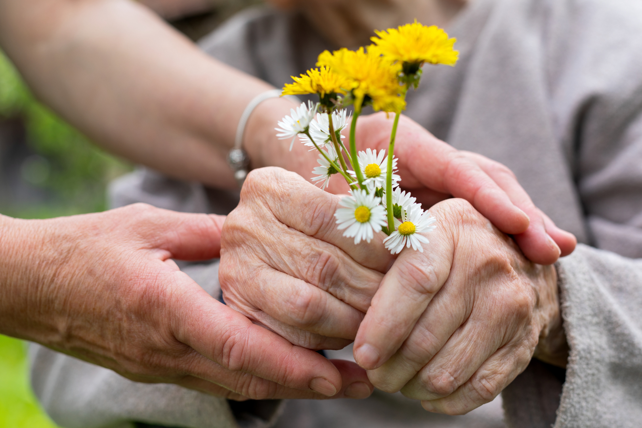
the silver bracelet depth (from camera): 0.309 metres
